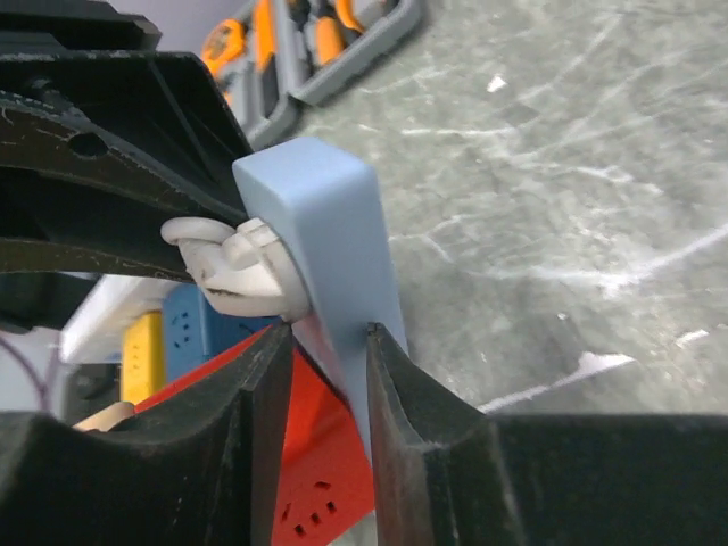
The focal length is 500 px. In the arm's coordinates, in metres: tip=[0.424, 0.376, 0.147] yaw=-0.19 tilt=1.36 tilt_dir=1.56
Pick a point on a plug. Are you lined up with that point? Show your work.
Plug: at (236, 267)
Going straight down, the gripper lands at: (326, 332)
Error right in the picture ≈ -0.010 m
Error up in the picture ≈ 0.014 m
Picture right, in the arm's axes = (cos(yaw), sin(yaw)) = (cos(-0.19), sin(-0.19)) = (0.982, -0.189)
Picture up, in the arm's axes = (-sin(yaw), cos(yaw)) = (0.189, 0.982)
Move = error right · picture right + error up · picture up = -0.010 · (0.982, -0.189) + 0.014 · (0.189, 0.982) = (-0.007, 0.016) m
Goal = tip + move = (0.424, 0.376) + (-0.007, 0.016) = (0.417, 0.392) m
Length of the move = √((-0.007)² + 0.016²) = 0.017 m
Lined up (within 0.02 m)? 0.017 < 0.02, so yes
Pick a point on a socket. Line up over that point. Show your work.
Socket: at (332, 216)
Going straight down, the gripper lands at: (326, 332)
Error right in the picture ≈ 0.024 m
Error up in the picture ≈ 0.020 m
Picture right, in the arm's axes = (cos(yaw), sin(yaw)) = (cos(-0.19), sin(-0.19)) = (0.982, -0.189)
Picture up, in the arm's axes = (-sin(yaw), cos(yaw)) = (0.189, 0.982)
Move = error right · picture right + error up · picture up = 0.024 · (0.982, -0.189) + 0.020 · (0.189, 0.982) = (0.027, 0.015) m
Goal = tip + move = (0.424, 0.376) + (0.027, 0.015) = (0.451, 0.391) m
Length of the move = √(0.027² + 0.015²) = 0.031 m
Lined up to begin with (within 0.02 m)? 0.031 ≥ 0.02, so no
